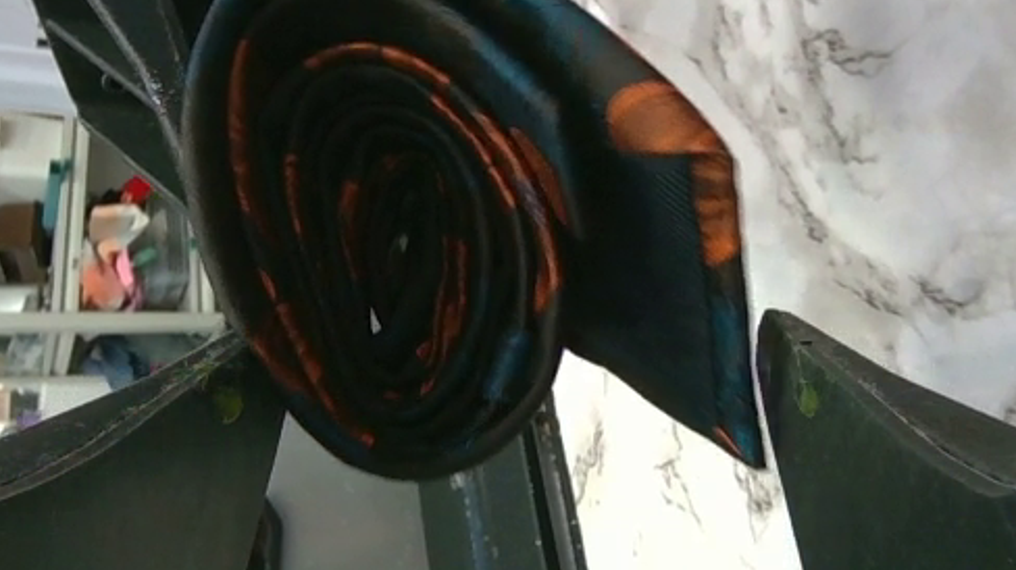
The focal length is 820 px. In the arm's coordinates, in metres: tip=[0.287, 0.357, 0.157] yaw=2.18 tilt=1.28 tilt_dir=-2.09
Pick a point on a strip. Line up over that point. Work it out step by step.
Strip: pixel (450, 186)
Spot straight below the gripper: (521, 328)
Gap right in the picture: about 0.001 m
Gap up in the picture: about 0.025 m
Picture right, in the arm's axes = (cos(yaw), sin(yaw)) = (cos(2.18), sin(2.18)) = (-0.572, 0.820)
Picture up, in the arm's axes = (-sin(yaw), cos(yaw)) = (-0.820, -0.572)
Move = gap right * picture right + gap up * picture up = 0.001 * (-0.572, 0.820) + 0.025 * (-0.820, -0.572) = (-0.021, -0.013) m
Goal = tip + move = (0.287, 0.357) + (-0.021, -0.013) = (0.266, 0.344) m
Length of the move = sqrt((-0.021)^2 + (-0.013)^2) = 0.025 m
Lined up already (within 0.02 m)? 0.025 >= 0.02, so no
